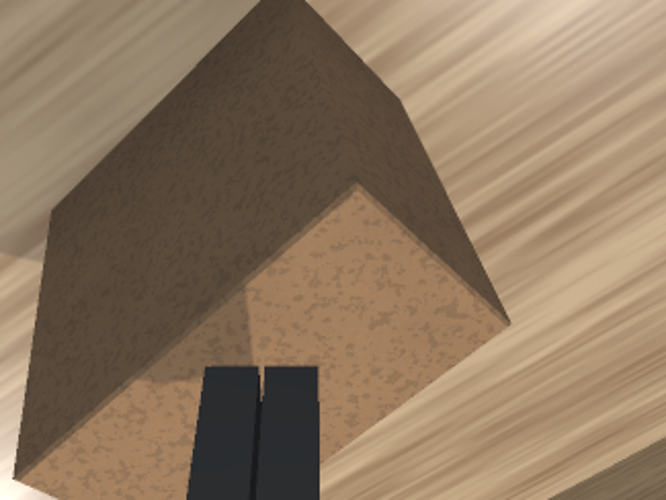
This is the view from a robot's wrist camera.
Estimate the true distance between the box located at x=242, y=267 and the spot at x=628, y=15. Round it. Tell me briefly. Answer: I get 0.15 m.
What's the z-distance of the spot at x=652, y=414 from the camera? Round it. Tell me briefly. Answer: Maybe 0.34 m.
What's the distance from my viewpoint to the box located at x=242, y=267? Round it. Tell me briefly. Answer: Roughly 0.15 m from the viewpoint.
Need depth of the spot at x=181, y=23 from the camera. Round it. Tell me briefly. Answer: The depth is 0.22 m.
